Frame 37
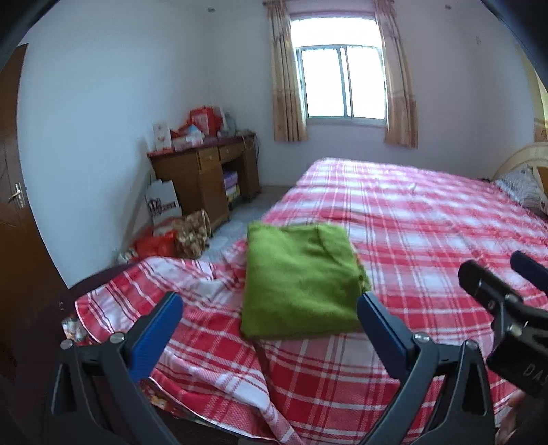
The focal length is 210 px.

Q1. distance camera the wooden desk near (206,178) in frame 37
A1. 160.7 cm.

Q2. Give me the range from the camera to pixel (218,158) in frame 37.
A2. 171.6 cm.

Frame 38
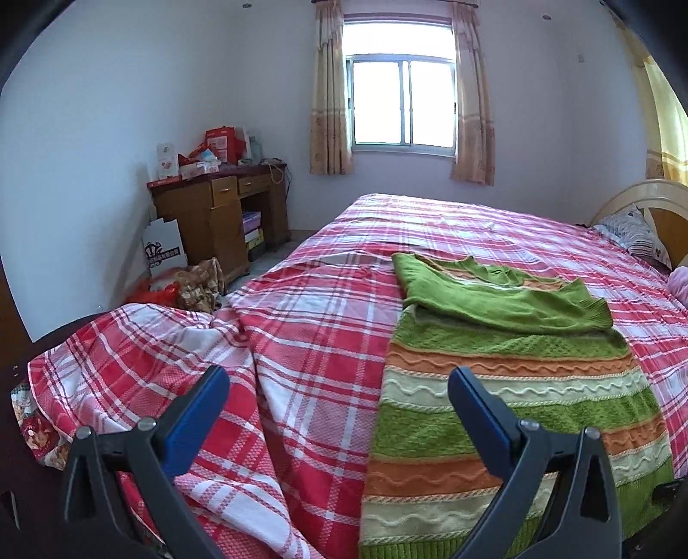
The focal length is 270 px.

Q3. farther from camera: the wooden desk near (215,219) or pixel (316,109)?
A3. Pixel (316,109).

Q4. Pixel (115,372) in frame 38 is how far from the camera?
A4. 22.3 cm.

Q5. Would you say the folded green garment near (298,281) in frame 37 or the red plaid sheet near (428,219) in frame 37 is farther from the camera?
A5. The red plaid sheet.

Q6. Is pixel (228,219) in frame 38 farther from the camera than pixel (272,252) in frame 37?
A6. Yes.

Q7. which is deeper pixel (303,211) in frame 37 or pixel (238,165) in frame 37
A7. Pixel (238,165) in frame 37.

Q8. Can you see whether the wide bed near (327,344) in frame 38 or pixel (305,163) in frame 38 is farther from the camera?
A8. Pixel (305,163) in frame 38.

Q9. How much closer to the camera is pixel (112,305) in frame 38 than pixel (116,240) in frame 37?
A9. 18.1 cm.

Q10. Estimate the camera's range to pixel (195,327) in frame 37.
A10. 28.2 cm.

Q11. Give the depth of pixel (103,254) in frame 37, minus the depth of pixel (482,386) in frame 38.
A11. 117.3 cm.

